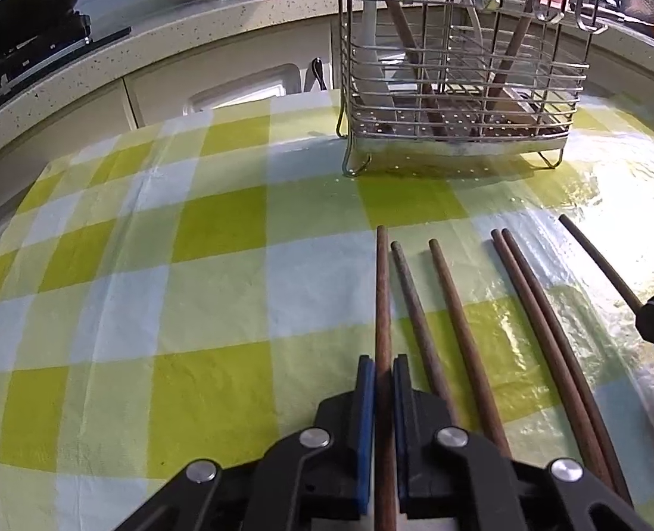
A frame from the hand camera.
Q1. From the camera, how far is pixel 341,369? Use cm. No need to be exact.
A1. 14cm

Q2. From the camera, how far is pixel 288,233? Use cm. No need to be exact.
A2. 20cm

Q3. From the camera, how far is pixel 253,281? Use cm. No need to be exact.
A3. 18cm

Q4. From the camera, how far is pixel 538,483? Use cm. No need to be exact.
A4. 6cm

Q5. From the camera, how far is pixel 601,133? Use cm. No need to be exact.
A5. 27cm

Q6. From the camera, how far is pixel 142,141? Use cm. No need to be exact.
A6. 31cm

